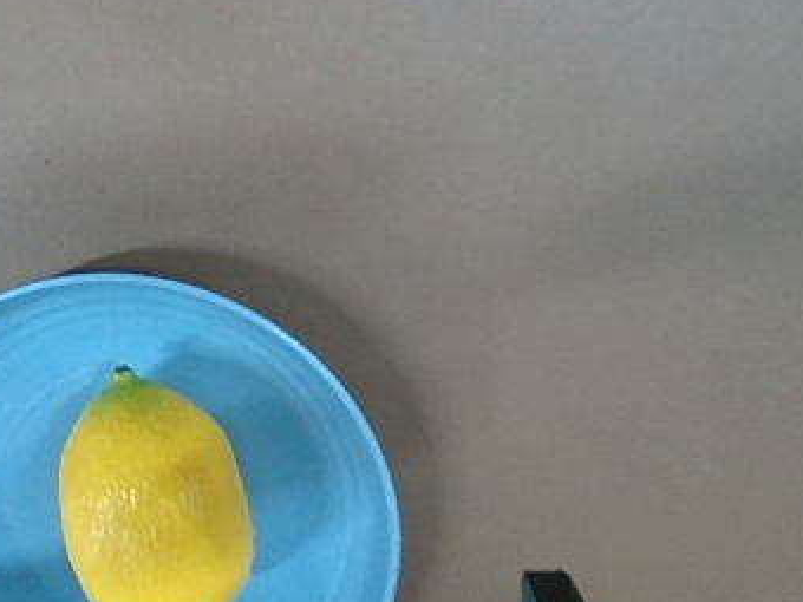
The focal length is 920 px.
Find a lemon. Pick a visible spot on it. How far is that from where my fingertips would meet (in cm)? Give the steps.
Where the fingertips would meet: pixel (255, 586), depth ≈ 16.4 cm
Lemon: pixel (159, 504), depth ≈ 28.0 cm
Ahead = object depth − fingertip depth = 28.0 − 16.4 = 11.6 cm
Right of the fingertips ≈ -3.7 cm
Down from the fingertips ≈ 1.7 cm
Total distance = √(ahead² + right² + down²) = √(11.6² + (-3.7)² + 1.7²) = 12.3 cm
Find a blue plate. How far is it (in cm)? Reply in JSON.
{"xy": [315, 563], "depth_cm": 33.9}
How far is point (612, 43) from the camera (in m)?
0.305
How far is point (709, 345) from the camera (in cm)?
32.4
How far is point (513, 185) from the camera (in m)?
0.316
